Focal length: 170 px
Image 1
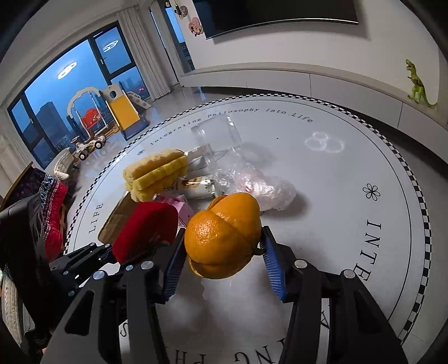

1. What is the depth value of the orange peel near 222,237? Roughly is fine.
98 mm
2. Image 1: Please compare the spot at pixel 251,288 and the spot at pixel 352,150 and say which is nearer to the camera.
The spot at pixel 251,288
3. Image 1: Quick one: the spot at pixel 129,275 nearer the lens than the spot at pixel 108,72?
Yes
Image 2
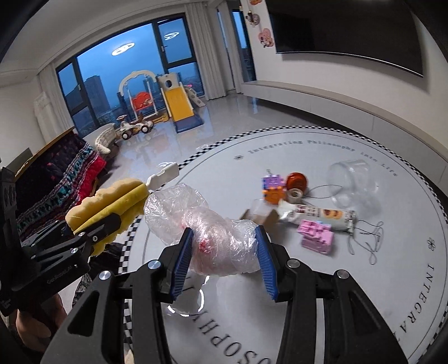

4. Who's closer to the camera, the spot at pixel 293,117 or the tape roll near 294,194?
The tape roll near 294,194
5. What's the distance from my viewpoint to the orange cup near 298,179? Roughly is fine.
287 mm
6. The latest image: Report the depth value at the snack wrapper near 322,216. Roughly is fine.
231 mm
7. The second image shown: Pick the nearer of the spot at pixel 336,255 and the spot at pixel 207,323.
The spot at pixel 207,323
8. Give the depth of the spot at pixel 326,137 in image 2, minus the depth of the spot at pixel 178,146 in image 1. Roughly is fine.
61 mm
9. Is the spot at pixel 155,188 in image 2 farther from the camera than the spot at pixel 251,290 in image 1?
Yes
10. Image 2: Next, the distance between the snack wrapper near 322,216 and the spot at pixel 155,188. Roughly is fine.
241 mm
